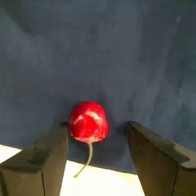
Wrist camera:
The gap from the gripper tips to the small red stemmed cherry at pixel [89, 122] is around 0.6 inches.
